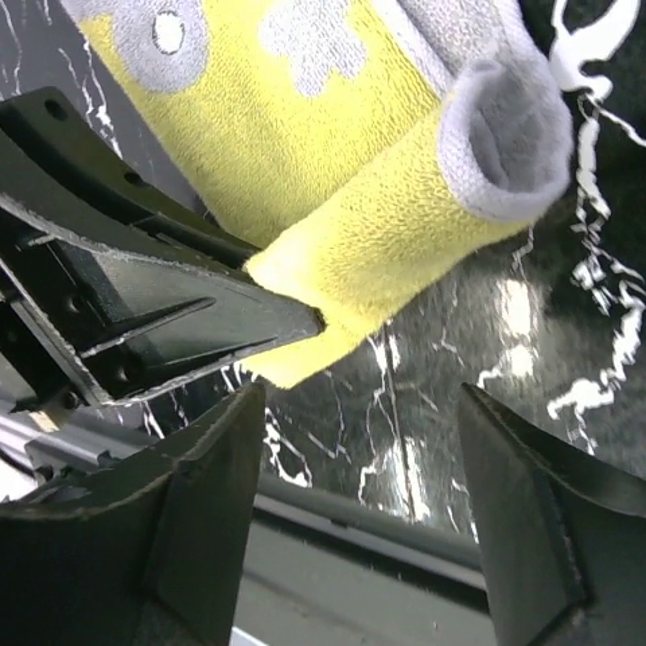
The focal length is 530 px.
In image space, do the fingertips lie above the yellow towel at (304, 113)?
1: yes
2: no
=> 2
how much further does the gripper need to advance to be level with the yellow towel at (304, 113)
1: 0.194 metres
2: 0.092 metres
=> 2
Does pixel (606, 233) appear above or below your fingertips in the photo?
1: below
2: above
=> 2
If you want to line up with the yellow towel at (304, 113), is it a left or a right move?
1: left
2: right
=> 1
